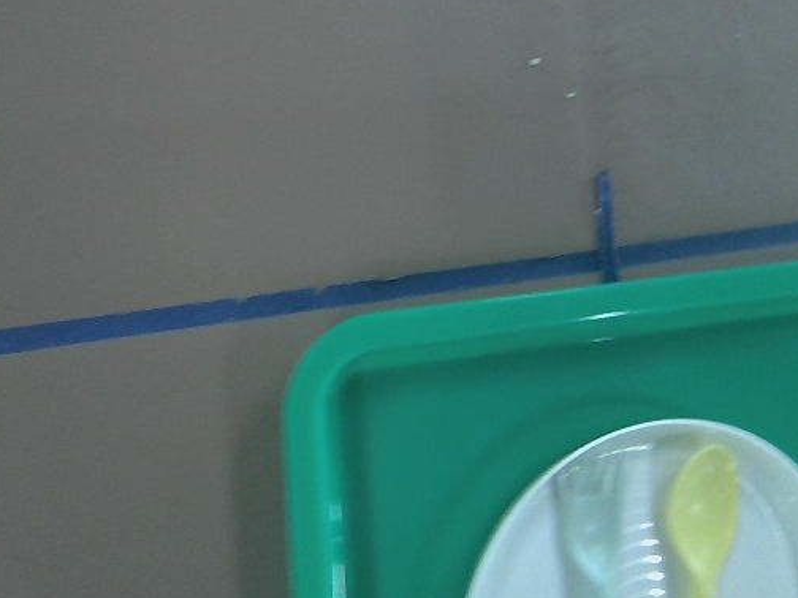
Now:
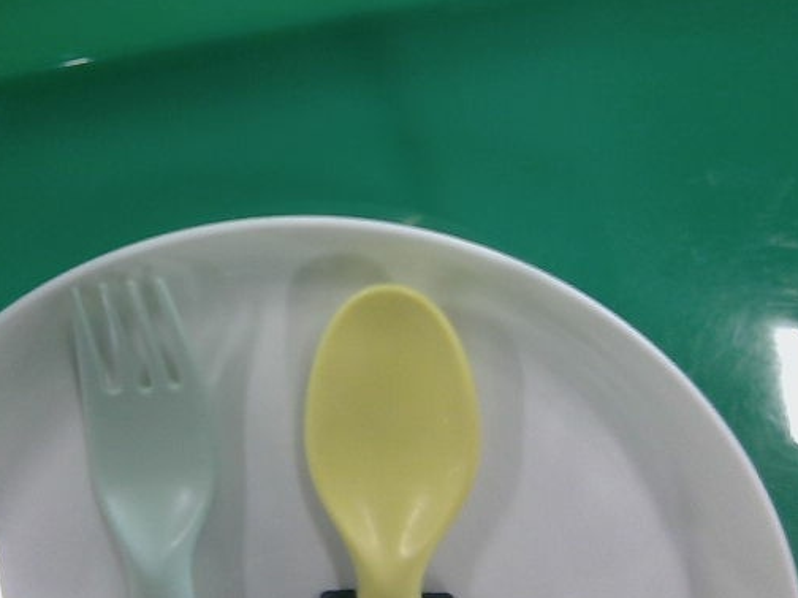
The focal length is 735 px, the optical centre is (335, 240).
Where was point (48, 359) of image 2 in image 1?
[558, 480]
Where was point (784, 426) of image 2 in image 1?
out of view
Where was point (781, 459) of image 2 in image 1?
out of view
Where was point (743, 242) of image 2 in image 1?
out of view
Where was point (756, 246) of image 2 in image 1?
out of view
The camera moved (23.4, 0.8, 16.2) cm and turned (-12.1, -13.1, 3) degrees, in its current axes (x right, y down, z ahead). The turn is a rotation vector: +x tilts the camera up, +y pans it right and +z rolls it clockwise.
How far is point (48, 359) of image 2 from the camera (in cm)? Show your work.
Match in image 1: (558, 480)
Lens distortion: small
With the camera's turn undone = (558, 480) rotated by (12.1, 13.1, -3) degrees = (753, 315)
Disparity in x = 753 − 48 = 705 px
Pixels from centre = 753 − 335 = 418 px
Depth = (focal length × move right − pixels from centre × move ahead) ÷ disparity = (735 × 23.4 − 418 × 16.2) ÷ 705 = (17199 − 6771.6) ÷ 705 = 10427.4 ÷ 705 = 14.8 cm
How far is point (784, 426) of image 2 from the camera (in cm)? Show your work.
Match in image 1: out of view, so can't triangulate
Depth by eye ≈ 15.6 cm
